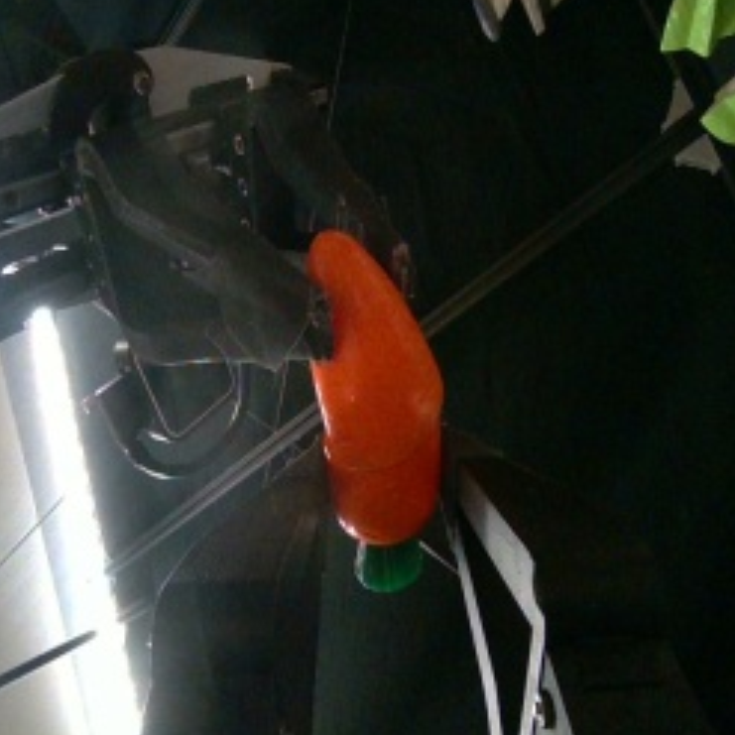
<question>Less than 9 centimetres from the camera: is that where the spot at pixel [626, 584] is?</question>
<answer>yes</answer>
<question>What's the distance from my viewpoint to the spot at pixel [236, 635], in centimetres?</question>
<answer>Somewhere near 6.9 centimetres.</answer>
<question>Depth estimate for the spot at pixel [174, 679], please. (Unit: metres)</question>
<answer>0.069 metres from the camera.</answer>
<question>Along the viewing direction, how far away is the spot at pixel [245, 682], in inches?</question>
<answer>Somewhere near 2.7 inches.</answer>
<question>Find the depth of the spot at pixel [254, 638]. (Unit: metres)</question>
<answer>Close to 0.069 metres.</answer>
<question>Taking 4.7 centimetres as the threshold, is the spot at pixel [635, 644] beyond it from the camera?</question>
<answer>yes</answer>
